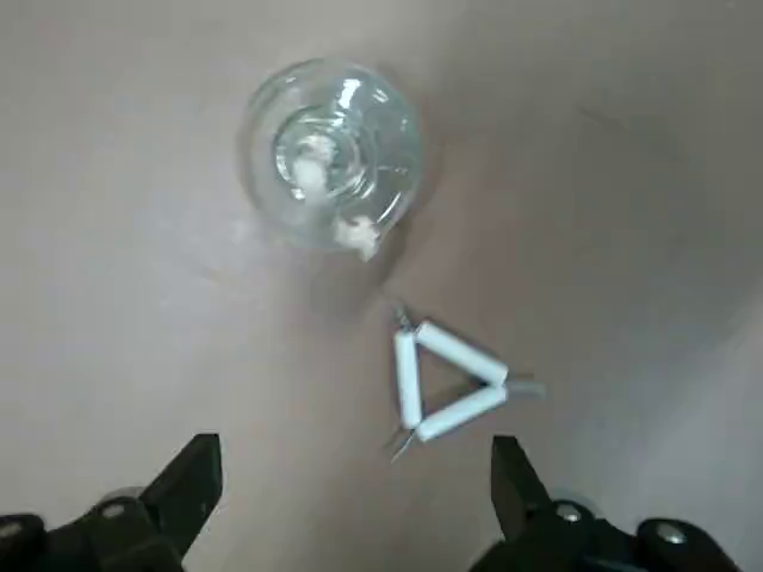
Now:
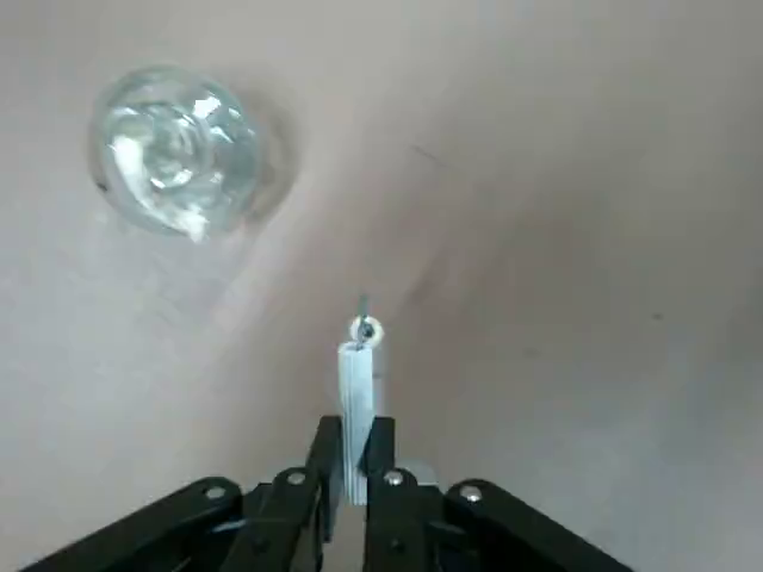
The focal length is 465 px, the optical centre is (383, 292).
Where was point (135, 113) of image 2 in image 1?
[292, 122]
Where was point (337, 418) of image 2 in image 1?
on the gripper
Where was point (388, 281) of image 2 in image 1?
[567, 272]
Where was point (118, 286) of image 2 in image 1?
[283, 302]
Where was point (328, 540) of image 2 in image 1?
on the gripper
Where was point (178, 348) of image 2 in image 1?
[347, 359]
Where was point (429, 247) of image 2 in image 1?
[615, 228]
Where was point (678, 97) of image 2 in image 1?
out of view
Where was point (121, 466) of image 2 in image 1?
[301, 472]
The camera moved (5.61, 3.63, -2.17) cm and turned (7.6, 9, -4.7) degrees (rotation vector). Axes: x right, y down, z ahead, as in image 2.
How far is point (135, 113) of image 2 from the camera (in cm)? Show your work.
Same point in image 1: (292, 122)
Lens distortion: small
With the camera's turn undone = (292, 122) rotated by (-7.6, -9, 4.7) degrees = (231, 174)
Shift in x = 231 - 135 = 96 px
Pixels from centre = 231 - 383 = -152 px
Depth = (focal length × move right - pixels from centre × move ahead) / shift = (465 × 5.61 - (-152) × (-2.17)) / 96 = (2608.65 - 329.84) / 96 = 2278.81 / 96 = 23.7 cm
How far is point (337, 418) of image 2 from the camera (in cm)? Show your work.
Same point in image 1: it moves with the camera, so can't triangulate
Depth by eye ≈ 14.6 cm
